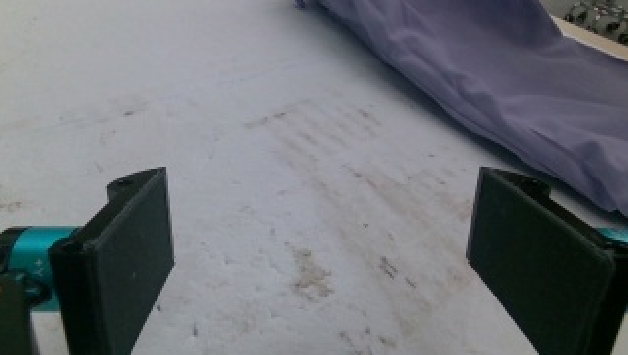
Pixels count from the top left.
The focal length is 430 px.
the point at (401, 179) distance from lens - 0.21 metres
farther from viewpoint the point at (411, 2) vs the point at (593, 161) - the point at (411, 2)
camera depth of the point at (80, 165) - 0.17 metres
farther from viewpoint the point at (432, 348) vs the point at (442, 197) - the point at (442, 197)
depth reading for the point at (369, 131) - 0.23 metres
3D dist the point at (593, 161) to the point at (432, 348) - 0.14 metres
